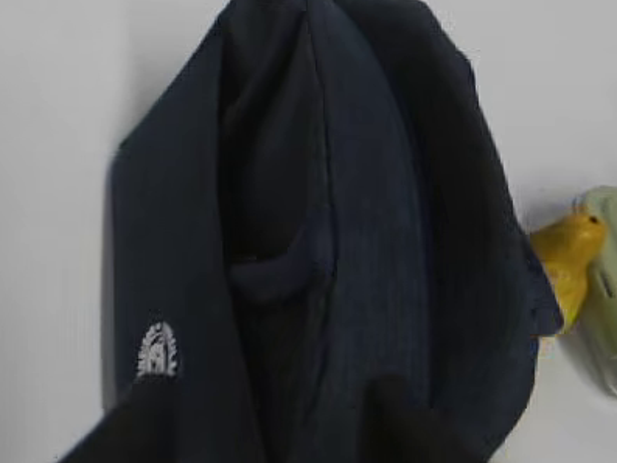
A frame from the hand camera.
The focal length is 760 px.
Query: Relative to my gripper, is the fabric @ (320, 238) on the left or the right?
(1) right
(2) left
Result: 1
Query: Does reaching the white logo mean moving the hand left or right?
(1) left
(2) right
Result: 1
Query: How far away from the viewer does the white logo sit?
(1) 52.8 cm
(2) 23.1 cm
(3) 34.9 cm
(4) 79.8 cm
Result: 3
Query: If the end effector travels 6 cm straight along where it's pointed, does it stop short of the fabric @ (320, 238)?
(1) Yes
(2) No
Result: 1
